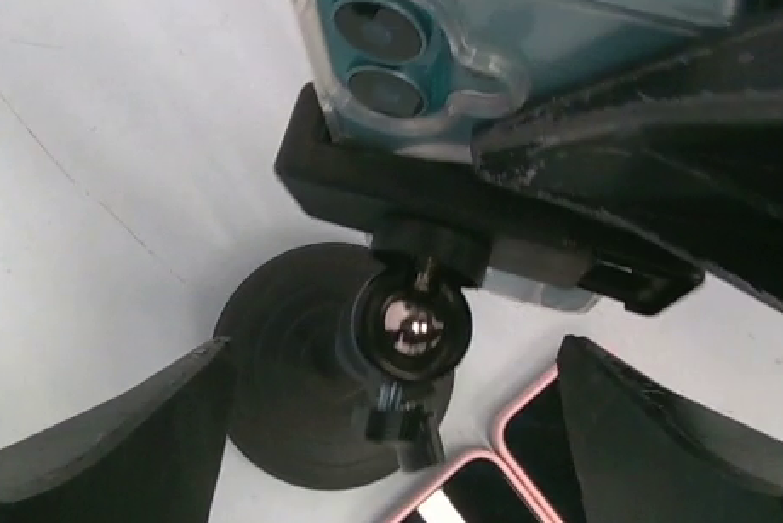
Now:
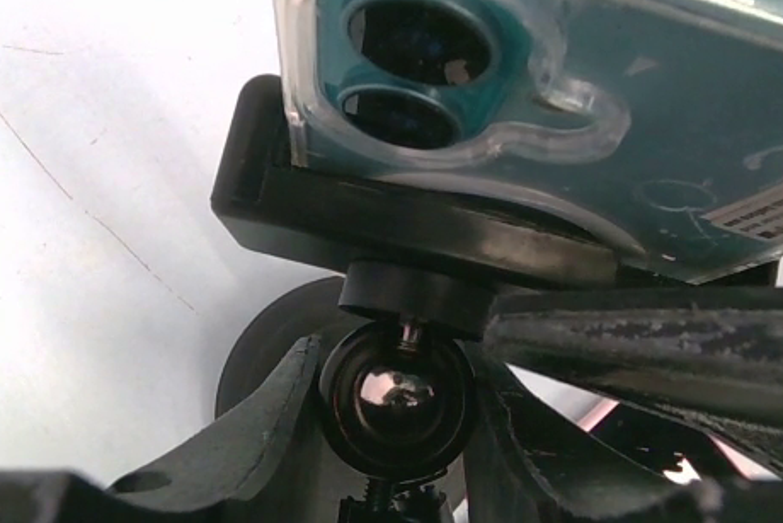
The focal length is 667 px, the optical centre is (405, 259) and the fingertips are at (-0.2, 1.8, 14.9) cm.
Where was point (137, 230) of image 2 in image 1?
[132, 210]
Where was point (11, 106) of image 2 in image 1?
[16, 95]
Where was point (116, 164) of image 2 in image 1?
[114, 149]
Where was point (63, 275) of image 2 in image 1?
[67, 250]
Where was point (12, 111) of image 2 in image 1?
[18, 100]
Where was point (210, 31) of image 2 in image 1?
[201, 27]
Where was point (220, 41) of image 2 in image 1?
[210, 36]
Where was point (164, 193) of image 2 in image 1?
[158, 175]
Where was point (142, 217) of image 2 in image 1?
[137, 197]
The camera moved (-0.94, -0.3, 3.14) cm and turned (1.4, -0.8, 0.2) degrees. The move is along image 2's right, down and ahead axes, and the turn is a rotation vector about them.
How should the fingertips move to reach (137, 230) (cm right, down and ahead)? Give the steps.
In image 1: (132, 210)
Lens distortion: small
Without the rotation = (132, 210) rotated by (-1.4, 0.8, -0.2) degrees = (143, 228)
Parallax in x = 143 - 137 = 6 px, too small to triangulate
Depth by eye ≈ 28.8 cm
Right of the camera = (x - centre x) · depth / focal length = (137 - 405) · 28.8 / 667 = -11.6 cm
Down from the camera = (y - centre y) · depth / focal length = (230 - 259) · 28.8 / 667 = -1.3 cm
Offset = (right, down, depth) - fingertips = (-11.6, -1.3, 28.8) - (-0.2, 1.8, 14.9) = (-11.4, -3.1, 13.9) cm
Between the fingers? no
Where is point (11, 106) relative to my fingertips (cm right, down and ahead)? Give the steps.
In image 1: (16, 95)
Lens distortion: small
Without the rotation = (16, 95) rotated by (-1.4, 0.8, -0.2) degrees = (30, 115)
Parallax in x = 30 - 11 = 19 px
Pixels from centre = 30 - 405 = -375 px
Depth = (focal length · move right - pixels from centre · move ahead) / parallax = (667 · (-0.94) - (-375) · 3.14) / 19 = (-626.98 - (-1177.5)) / 19 = 550.52 / 19 = 29.0 cm
Right of the camera ≈ -17.3 cm
Down from the camera ≈ -6.7 cm
Offset = (right, down, depth) - fingertips = (-17.3, -6.7, 29.0) - (-0.2, 1.8, 14.9) = (-17.1, -8.5, 14.1) cm
Between the fingers? no
